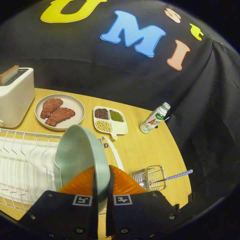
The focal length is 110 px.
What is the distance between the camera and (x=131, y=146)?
1.392 feet

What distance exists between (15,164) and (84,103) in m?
0.419

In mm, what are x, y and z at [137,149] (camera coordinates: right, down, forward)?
(74, 135, 429)

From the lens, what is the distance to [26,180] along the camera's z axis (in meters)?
0.158

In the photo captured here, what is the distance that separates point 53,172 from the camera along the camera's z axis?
8.54 inches

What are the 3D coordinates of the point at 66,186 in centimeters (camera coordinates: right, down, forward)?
(-4.8, 7.2, 7.4)

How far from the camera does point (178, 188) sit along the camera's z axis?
1.203 ft

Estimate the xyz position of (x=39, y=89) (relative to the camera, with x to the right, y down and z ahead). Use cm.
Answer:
(-39.9, -18.5, 42.6)

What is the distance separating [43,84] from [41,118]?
317 millimetres

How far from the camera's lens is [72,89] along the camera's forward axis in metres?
0.582

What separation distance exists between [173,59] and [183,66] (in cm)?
12.9

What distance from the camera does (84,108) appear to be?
422 mm

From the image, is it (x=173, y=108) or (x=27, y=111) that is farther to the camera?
(x=173, y=108)

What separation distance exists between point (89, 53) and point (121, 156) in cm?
56.1

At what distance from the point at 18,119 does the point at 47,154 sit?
0.593 feet

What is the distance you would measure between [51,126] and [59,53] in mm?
422

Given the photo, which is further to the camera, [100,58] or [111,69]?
[111,69]

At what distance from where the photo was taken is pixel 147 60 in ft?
1.798

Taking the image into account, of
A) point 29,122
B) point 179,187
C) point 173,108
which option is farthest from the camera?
point 173,108

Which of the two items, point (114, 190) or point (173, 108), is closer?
point (114, 190)

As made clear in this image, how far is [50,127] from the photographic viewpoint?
30.8 centimetres

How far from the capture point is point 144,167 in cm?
38.0

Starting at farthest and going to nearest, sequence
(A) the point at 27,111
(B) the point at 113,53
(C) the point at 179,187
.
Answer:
(B) the point at 113,53 → (C) the point at 179,187 → (A) the point at 27,111
